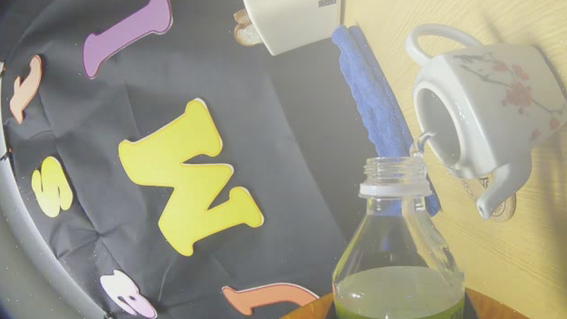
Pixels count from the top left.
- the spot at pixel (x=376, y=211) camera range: 0.10 m
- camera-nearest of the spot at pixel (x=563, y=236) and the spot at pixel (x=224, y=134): the spot at pixel (x=563, y=236)
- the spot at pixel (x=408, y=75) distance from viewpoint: 0.28 m
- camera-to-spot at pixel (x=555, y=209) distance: 0.11 m
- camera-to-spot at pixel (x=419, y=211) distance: 0.10 m
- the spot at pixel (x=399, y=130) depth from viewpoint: 0.34 m
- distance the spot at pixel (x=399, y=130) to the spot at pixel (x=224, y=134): 0.38 m
